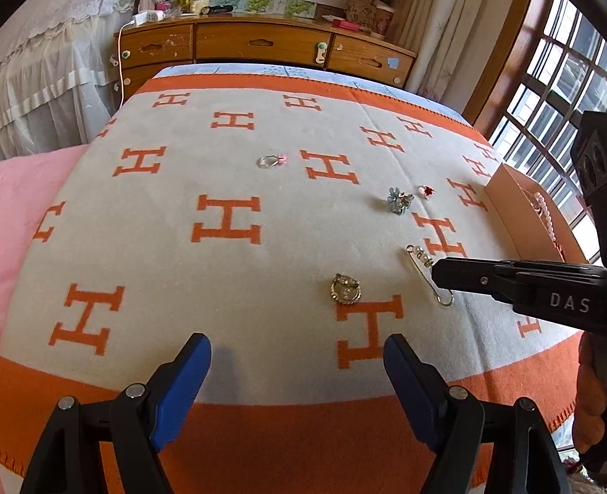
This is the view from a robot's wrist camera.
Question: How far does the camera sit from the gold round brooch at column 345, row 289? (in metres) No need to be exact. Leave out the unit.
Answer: 0.16

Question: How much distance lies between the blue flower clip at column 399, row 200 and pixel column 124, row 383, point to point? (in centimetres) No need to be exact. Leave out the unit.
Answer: 23

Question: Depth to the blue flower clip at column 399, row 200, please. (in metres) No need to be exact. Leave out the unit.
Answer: 0.20

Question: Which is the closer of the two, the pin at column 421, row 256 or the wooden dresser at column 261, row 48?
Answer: pin

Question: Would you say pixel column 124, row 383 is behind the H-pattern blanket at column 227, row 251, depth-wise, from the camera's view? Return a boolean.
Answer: False

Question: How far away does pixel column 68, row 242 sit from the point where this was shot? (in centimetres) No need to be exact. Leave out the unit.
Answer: 14

